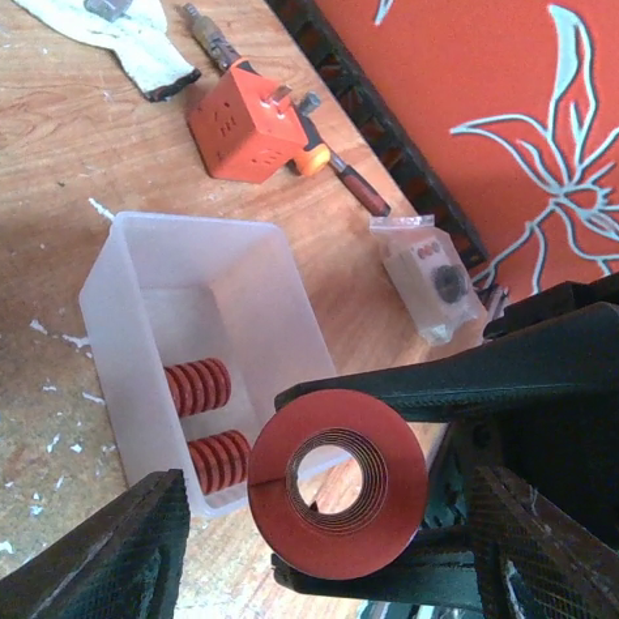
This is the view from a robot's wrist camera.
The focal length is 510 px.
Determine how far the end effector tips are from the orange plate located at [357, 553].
0.6 inches

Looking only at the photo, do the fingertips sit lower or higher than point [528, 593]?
higher

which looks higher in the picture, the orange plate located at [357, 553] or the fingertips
the fingertips

